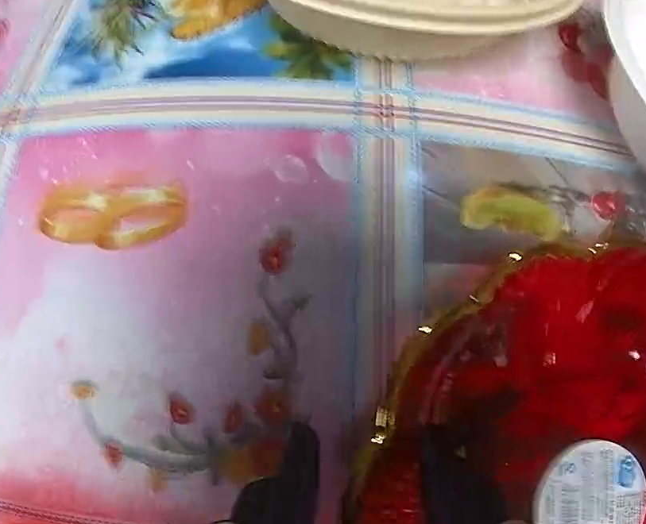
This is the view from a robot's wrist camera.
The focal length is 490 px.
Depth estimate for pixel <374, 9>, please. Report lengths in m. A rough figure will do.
Relative to the camera, pixel <374, 9> sits at a depth of 0.13 m.
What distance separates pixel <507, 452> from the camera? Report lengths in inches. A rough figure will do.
Pixel <507, 452> has a depth from the camera of 5 in.
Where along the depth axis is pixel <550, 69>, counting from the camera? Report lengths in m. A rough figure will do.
The depth of pixel <550, 69> is 0.18 m.
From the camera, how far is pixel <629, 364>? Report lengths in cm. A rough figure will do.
The estimated depth of pixel <629, 364> from the camera is 14 cm.
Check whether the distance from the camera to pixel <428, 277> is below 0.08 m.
No.
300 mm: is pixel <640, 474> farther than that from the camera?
No.
